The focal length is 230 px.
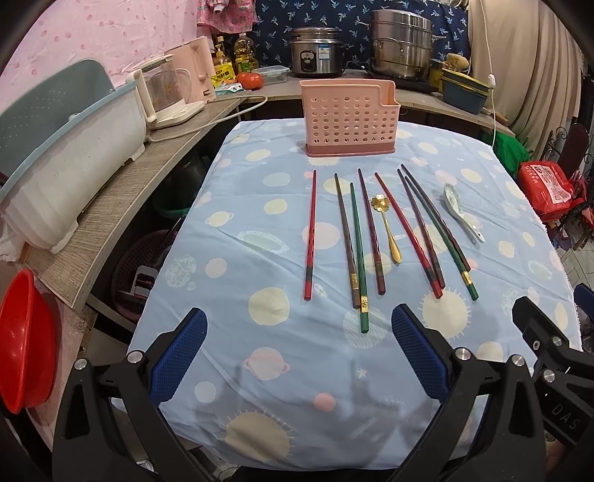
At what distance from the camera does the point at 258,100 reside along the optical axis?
0.686 metres

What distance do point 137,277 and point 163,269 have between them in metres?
0.358

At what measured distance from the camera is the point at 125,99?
300mm

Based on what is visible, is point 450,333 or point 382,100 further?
point 382,100

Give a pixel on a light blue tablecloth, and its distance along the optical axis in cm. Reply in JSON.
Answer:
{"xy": [259, 370], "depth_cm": 19.4}

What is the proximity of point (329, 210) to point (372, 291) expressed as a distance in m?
0.137

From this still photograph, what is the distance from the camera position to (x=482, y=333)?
181mm

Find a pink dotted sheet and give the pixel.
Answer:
(111, 33)

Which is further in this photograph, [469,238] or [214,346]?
[469,238]

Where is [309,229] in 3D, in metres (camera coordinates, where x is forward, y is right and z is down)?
(0.305, 0.015, -0.015)

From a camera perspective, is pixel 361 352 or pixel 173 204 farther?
pixel 173 204

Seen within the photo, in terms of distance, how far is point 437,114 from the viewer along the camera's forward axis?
685mm

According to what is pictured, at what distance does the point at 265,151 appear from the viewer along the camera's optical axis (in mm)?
461

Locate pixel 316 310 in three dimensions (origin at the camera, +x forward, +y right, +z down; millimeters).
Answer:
(232, 20, 73)

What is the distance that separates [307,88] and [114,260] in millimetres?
690

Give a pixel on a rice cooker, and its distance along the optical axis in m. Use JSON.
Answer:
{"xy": [316, 51], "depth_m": 0.730}

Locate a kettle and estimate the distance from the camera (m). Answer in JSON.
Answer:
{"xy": [167, 92], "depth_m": 0.466}

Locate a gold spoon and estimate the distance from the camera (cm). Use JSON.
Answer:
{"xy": [386, 226], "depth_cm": 29.6}

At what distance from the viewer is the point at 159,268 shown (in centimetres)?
58.0

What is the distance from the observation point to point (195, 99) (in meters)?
0.593

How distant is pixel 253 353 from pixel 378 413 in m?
0.136

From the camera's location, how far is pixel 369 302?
0.231 meters

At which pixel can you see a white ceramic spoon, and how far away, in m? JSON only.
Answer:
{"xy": [459, 214], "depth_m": 0.291}
